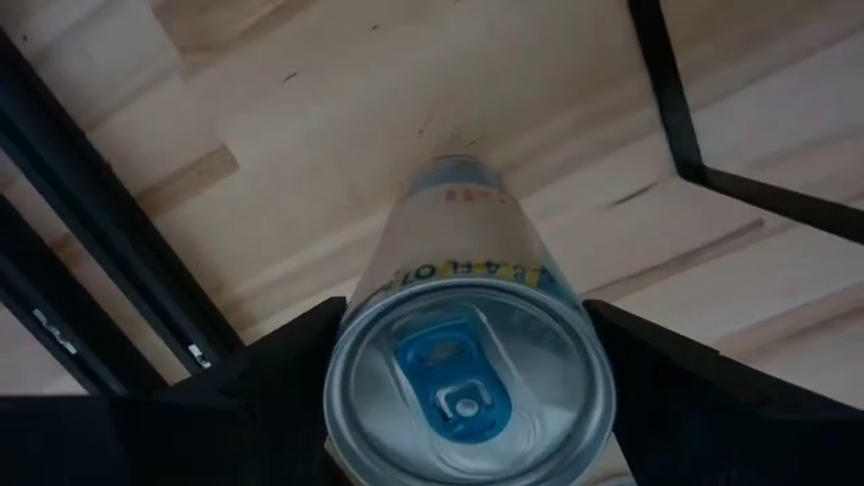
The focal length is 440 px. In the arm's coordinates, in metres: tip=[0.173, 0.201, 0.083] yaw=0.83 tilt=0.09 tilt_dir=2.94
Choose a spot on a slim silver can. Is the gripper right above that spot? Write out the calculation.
Slim silver can: at (465, 385)
Spot straight below the gripper: (475, 323)
Offset right in the image ≈ -0.003 m
Offset up in the image ≈ 0.004 m
Image right, in the arm's axes = (cos(yaw), sin(yaw)) = (cos(0.83), sin(0.83)) = (0.675, 0.738)
Image up, in the arm's axes = (-sin(yaw), cos(yaw)) = (-0.738, 0.675)
Move = offset right · image right + offset up · image up = -0.003 · (0.675, 0.738) + 0.004 · (-0.738, 0.675) = (-0.005, 0.000) m
New position = tip + move = (0.173, 0.201) + (-0.005, 0.000) = (0.168, 0.201) m
Distance to move = √((-0.005)² + 0.000²) = 0.005 m
Lined up (within 0.02 m)? 0.005 < 0.02, so yes
